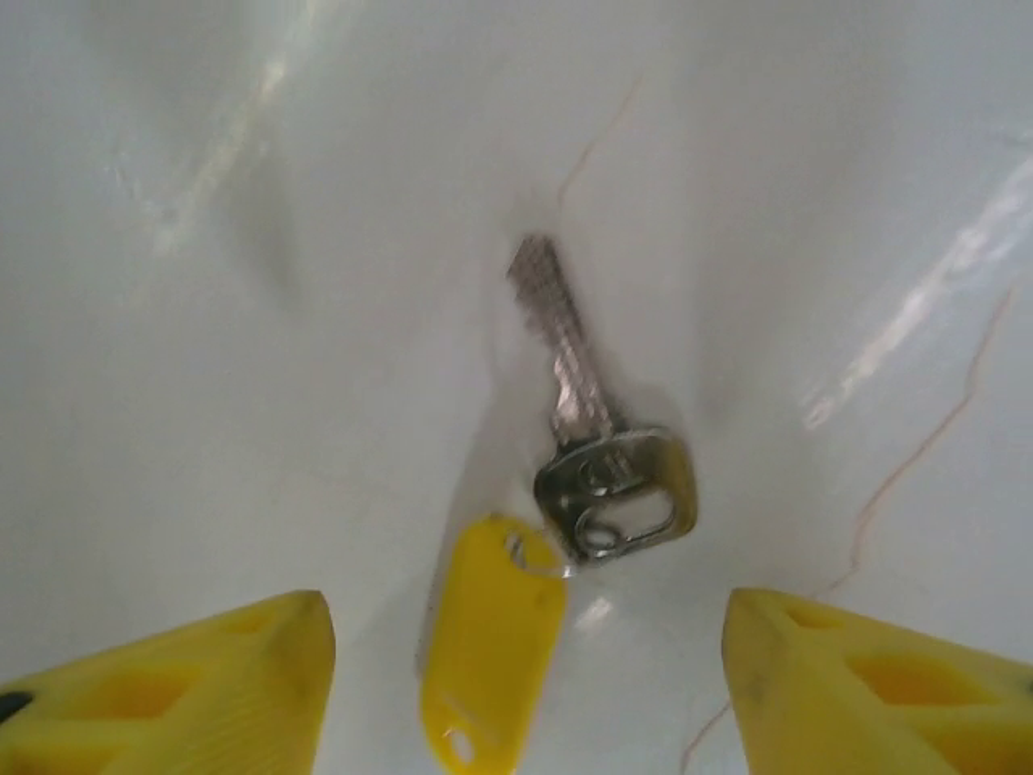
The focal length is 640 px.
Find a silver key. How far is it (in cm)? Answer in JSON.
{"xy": [615, 460], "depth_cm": 9.9}
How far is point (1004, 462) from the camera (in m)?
0.094
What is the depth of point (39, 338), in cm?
10.9
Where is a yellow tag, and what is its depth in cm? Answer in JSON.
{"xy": [501, 617], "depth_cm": 10.4}
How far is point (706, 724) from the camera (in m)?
0.108
